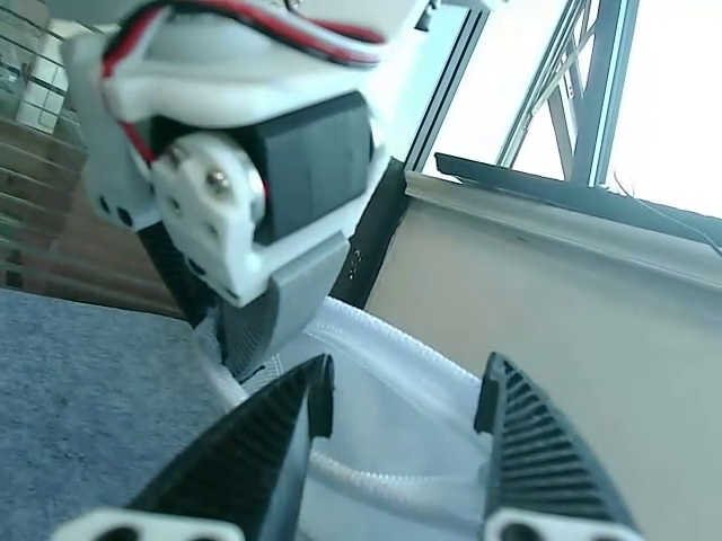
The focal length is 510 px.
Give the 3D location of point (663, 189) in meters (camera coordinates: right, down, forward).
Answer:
(0.351, -0.099, 0.621)

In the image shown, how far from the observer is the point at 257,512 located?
8.0cm

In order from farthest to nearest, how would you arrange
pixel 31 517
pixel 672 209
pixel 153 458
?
pixel 672 209 → pixel 153 458 → pixel 31 517

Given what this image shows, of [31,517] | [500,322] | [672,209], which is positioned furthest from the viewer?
[500,322]

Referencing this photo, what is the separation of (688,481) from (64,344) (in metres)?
0.532

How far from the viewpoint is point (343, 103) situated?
4.77 inches

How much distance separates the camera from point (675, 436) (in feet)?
1.418

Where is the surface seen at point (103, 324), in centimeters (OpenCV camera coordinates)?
(-26.5, 5.2, 49.7)

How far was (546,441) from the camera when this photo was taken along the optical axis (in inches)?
3.72

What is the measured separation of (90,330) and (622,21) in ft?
2.418

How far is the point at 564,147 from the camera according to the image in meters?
0.727

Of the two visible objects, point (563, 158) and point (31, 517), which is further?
point (563, 158)

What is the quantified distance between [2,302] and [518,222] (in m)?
0.498

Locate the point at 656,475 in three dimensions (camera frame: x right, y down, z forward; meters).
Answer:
(0.241, 0.176, 0.438)

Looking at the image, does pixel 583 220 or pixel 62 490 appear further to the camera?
pixel 583 220

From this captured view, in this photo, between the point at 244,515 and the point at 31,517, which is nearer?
the point at 244,515

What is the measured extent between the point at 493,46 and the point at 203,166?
2.139 feet

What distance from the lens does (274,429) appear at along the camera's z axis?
10.0cm

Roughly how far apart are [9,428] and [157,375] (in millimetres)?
145

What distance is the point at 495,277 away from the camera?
58.2cm

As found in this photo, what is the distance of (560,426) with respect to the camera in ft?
0.323

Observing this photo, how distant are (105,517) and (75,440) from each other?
0.303m

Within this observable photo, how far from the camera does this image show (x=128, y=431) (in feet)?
1.164
